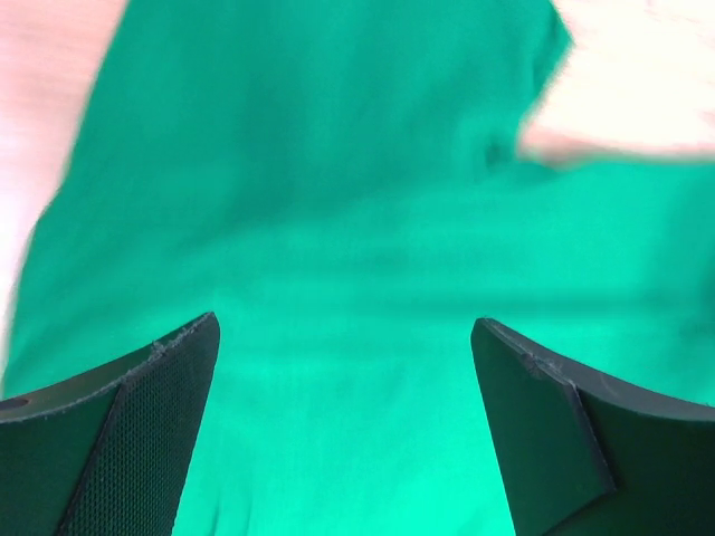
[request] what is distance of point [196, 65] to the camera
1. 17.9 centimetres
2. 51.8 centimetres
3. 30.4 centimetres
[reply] 1. 17.9 centimetres
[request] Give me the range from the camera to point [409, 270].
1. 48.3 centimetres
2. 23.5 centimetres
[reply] 2. 23.5 centimetres
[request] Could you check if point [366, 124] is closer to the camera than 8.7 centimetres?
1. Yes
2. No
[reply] 2. No
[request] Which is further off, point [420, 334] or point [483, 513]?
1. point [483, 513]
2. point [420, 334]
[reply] 1. point [483, 513]
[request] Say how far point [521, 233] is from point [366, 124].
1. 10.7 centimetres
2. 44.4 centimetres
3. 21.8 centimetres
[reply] 1. 10.7 centimetres
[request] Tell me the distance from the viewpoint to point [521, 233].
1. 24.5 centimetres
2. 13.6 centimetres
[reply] 1. 24.5 centimetres
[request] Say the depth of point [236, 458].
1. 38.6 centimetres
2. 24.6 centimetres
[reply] 2. 24.6 centimetres
